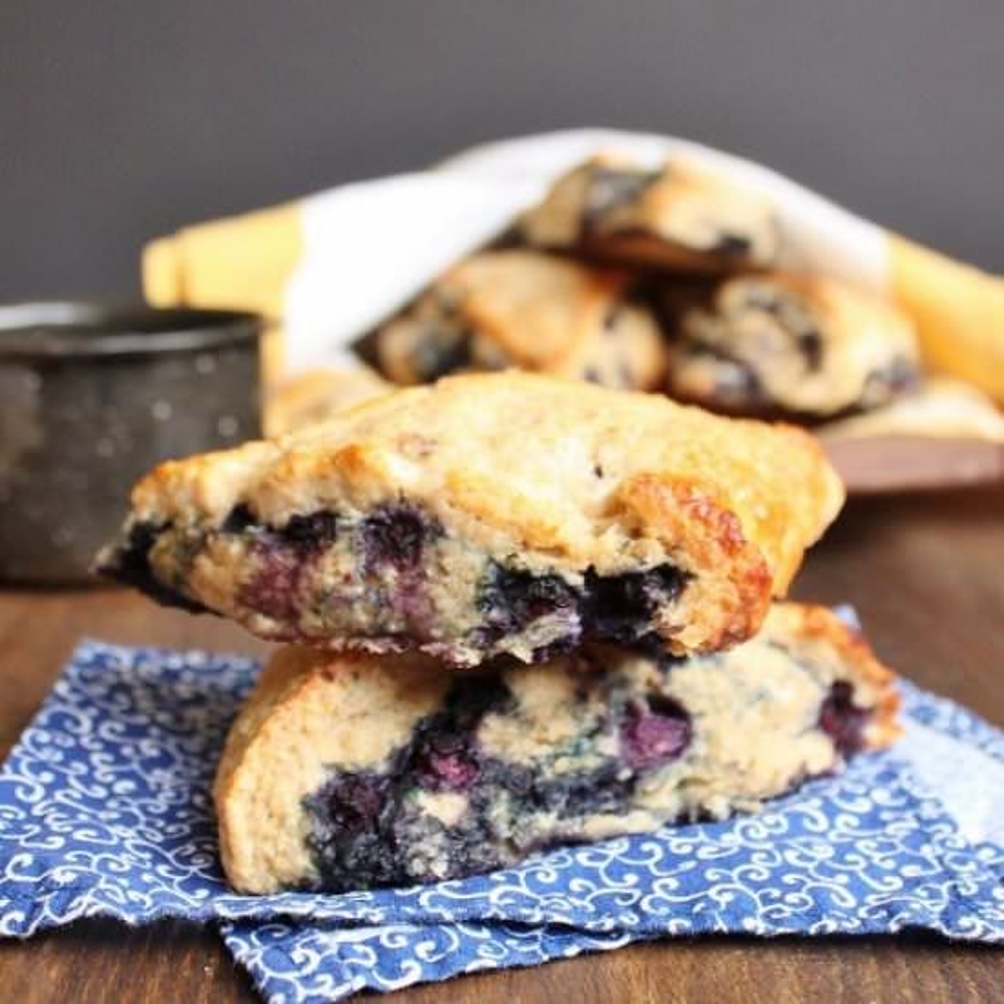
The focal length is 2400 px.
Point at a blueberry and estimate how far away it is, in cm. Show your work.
Position in the image: (628, 601)
Endpoints: (585, 623), (683, 575)
Apparent size = sqrt((683 - 585)^2 + (623 - 575)^2) = 109 px
True size: about 1.4 cm
Depth = focal length * true size / apparent size = 2400 * 1.4 / 109 = 30.8 cm
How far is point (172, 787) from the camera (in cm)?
33.7
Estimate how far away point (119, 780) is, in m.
0.337
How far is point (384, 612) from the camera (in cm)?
31.1
